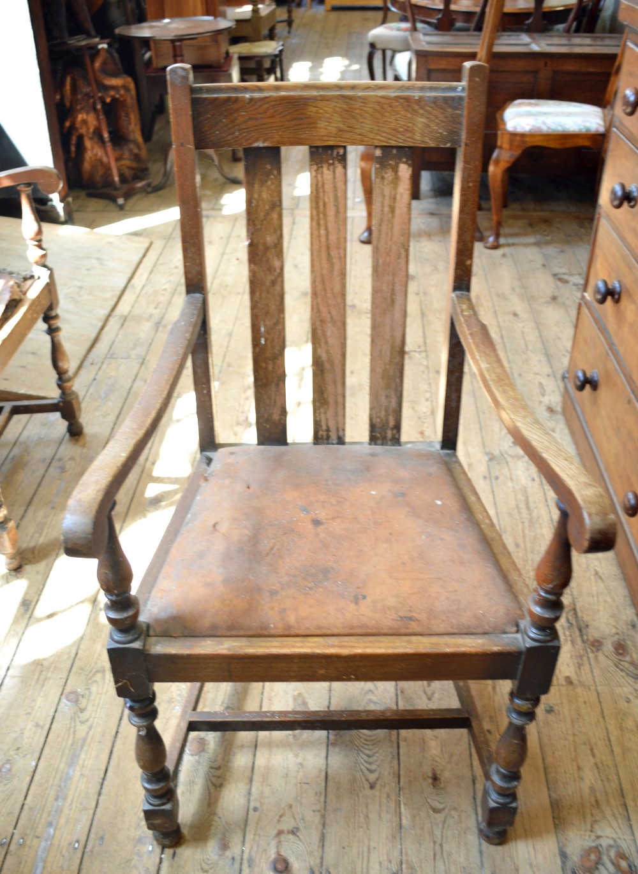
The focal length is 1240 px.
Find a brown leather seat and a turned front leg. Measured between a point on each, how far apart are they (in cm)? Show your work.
Brown leather seat: pixel (331, 548), depth ~ 176.9 cm
Turned front leg: pixel (136, 688), depth ~ 167.4 cm
Difference across the image ~ 31.8 cm
Depth difference = 176.9 - 167.4 = 9.5 cm
Distance = sqrt(difference across the image**2 + depth difference**2) = sqrt(31.8**2 + 9.5**2) = 33.2 cm
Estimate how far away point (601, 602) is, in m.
2.32
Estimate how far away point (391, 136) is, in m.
1.86
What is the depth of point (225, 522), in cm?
181.3
